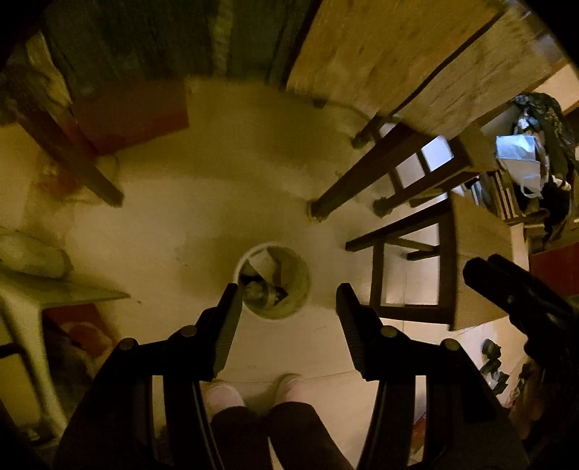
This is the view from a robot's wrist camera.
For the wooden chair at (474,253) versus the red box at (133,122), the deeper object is the red box.
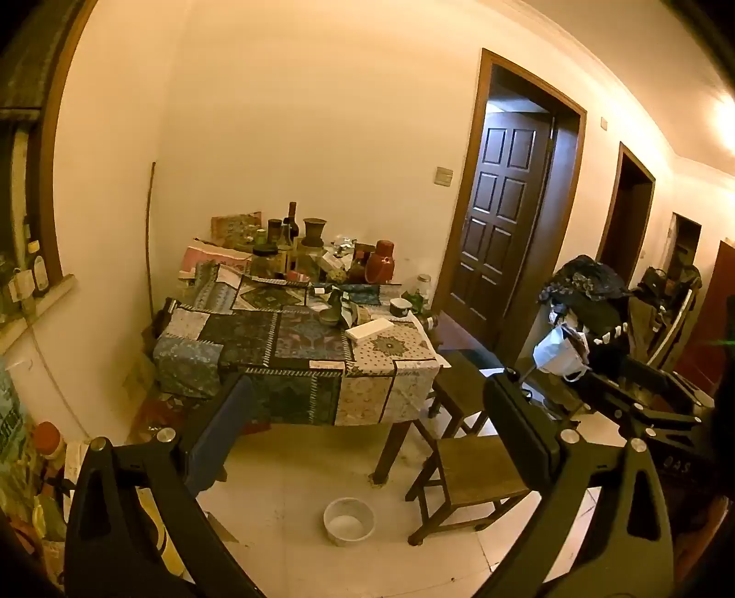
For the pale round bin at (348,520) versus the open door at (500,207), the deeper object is the open door.
